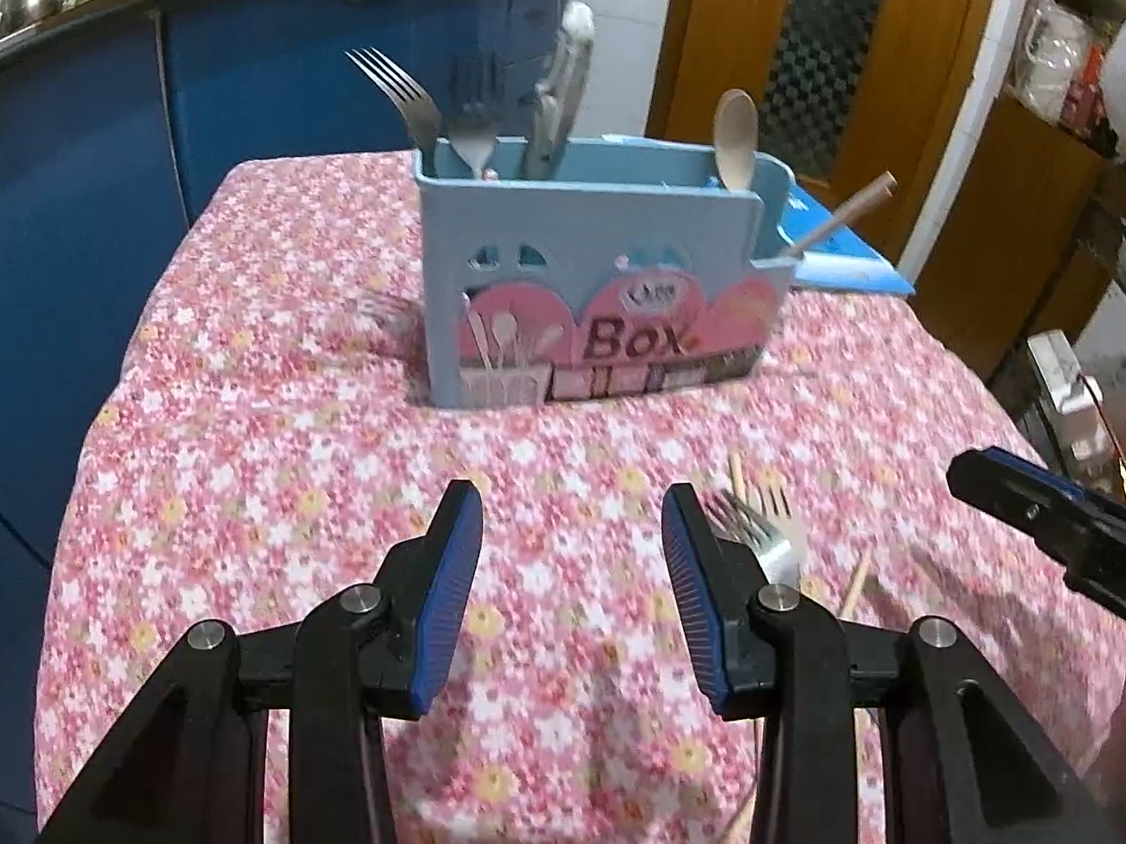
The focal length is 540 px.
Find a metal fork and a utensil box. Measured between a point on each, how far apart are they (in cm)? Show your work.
Metal fork: pixel (744, 525), depth ≈ 21.8 cm
Utensil box: pixel (622, 275), depth ≈ 22.8 cm
Gap across the image ≈ 12.0 cm
Depth gap = 22.8 - 21.8 = 1.0 cm
Straight-line distance = sqrt(gap across the image^2 + depth gap^2) = sqrt(12.0^2 + 1.0^2) = 12.0 cm
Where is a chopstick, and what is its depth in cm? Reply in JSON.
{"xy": [881, 187], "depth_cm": 22.6}
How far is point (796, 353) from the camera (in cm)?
34.6
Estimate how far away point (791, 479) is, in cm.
24.8
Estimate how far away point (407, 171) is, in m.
0.453
